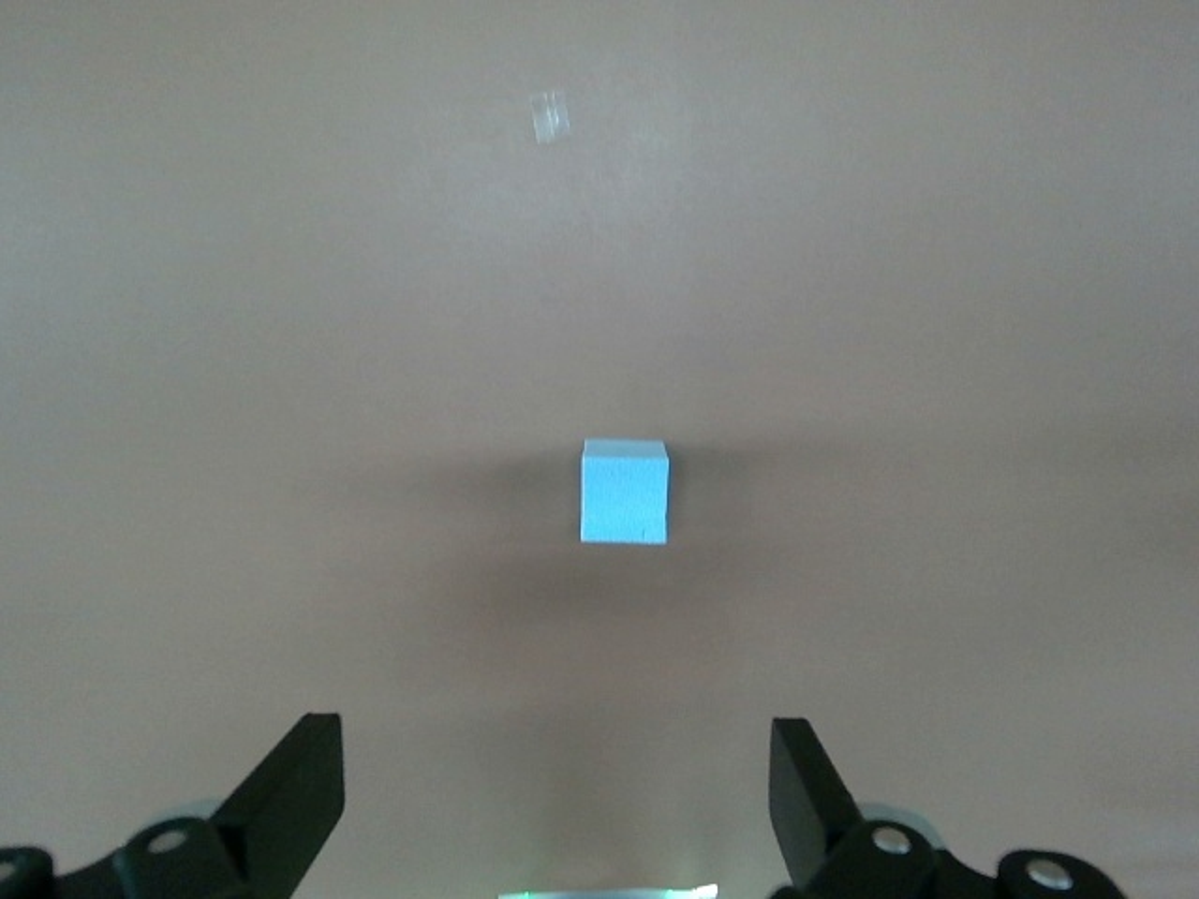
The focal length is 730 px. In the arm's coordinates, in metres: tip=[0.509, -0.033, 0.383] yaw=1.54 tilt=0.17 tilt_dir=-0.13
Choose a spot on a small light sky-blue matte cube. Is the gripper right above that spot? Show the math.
Small light sky-blue matte cube: at (626, 472)
Spot straight below the gripper: (599, 406)
Gap right in the picture: about 0.019 m
Gap up in the picture: about -0.035 m
Picture right, in the arm's axes = (cos(yaw), sin(yaw)) = (cos(1.54), sin(1.54)) = (0.031, 1.000)
Picture up, in the arm's axes = (-sin(yaw), cos(yaw)) = (-1.000, 0.031)
Move = gap right * picture right + gap up * picture up = 0.019 * (0.031, 1.000) + (-0.035) * (-1.000, 0.031) = (0.036, 0.018) m
New position = tip + move = (0.509, -0.033) + (0.036, 0.018) = (0.545, -0.015) m
Length of the move = sqrt(0.036^2 + 0.018^2) = 0.040 m
Lined up (within 0.02 m)? 0.040 >= 0.02, so no
